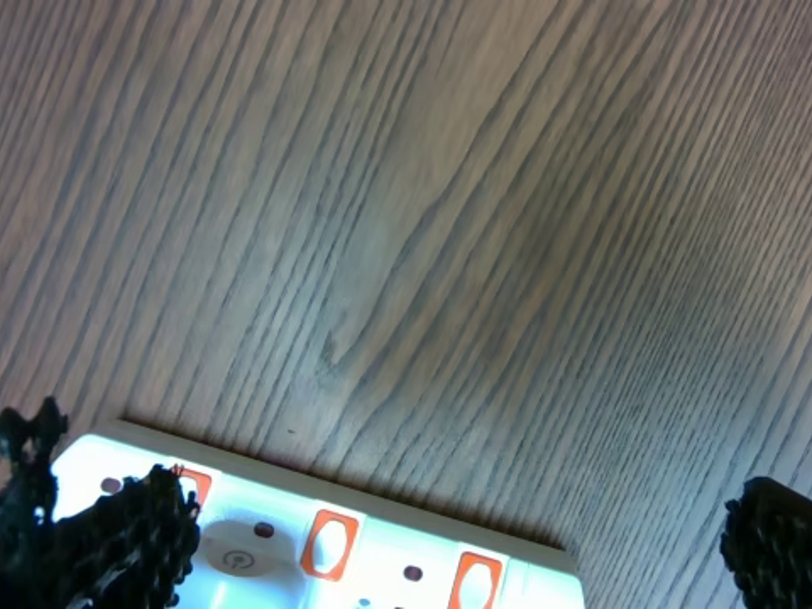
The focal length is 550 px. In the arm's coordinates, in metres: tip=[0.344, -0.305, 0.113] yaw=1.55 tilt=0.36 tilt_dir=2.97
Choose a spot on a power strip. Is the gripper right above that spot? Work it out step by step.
Power strip: pixel (312, 543)
Where the gripper would land: (457, 368)
Gap right in the image ~ -0.052 m
Gap up in the image ~ -0.058 m
Image right, in the arm's axes = (cos(yaw), sin(yaw)) = (cos(1.55), sin(1.55)) = (0.021, 1.000)
Image up, in the arm's axes = (-sin(yaw), cos(yaw)) = (-1.000, 0.021)
Move = gap right * image right + gap up * image up = -0.052 * (0.021, 1.000) + (-0.058) * (-1.000, 0.021) = (0.057, -0.053) m
Target = tip + move = (0.344, -0.305) + (0.057, -0.053) = (0.401, -0.358) m
Length of the move = sqrt(0.057**2 + (-0.053)**2) = 0.078 m
Lined up (within 0.02 m)? 0.078 >= 0.02, so no
